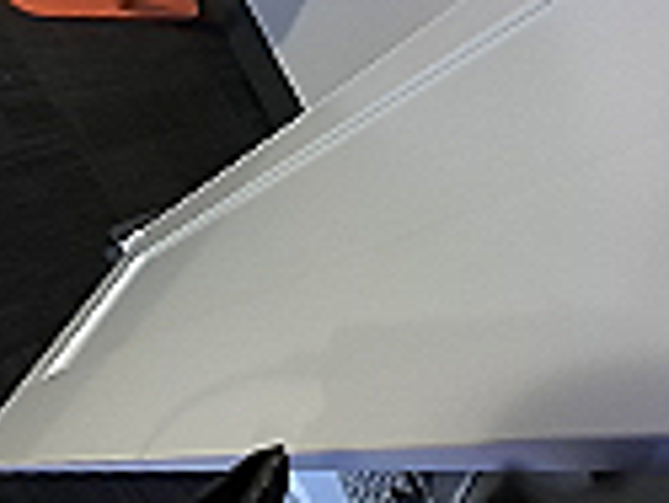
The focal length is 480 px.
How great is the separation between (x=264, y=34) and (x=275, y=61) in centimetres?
6.7

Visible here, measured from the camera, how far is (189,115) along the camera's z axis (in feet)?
3.340

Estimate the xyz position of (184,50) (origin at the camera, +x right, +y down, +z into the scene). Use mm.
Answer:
(-324, -435, 1060)

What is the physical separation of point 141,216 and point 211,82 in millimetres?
388

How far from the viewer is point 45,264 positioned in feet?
2.421

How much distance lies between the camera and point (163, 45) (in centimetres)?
102.2

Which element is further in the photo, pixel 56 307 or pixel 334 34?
pixel 334 34

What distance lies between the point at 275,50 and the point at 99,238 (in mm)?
622

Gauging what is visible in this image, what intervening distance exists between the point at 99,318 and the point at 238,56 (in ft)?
2.665

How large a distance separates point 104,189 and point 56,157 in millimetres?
86

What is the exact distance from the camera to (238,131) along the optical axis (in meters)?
1.106

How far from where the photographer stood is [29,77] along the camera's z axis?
800 millimetres

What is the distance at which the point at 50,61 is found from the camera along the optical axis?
834 millimetres

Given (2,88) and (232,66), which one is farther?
(232,66)

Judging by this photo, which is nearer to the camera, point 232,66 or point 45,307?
point 45,307

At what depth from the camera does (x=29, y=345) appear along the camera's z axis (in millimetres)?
692

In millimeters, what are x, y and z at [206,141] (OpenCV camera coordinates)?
(-271, -232, 1030)

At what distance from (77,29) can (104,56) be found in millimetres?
58

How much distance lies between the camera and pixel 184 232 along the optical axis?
60.9 cm

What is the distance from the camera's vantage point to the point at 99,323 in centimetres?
56.3

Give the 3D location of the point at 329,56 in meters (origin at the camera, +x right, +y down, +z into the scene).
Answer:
(-0.011, -0.440, 1.094)
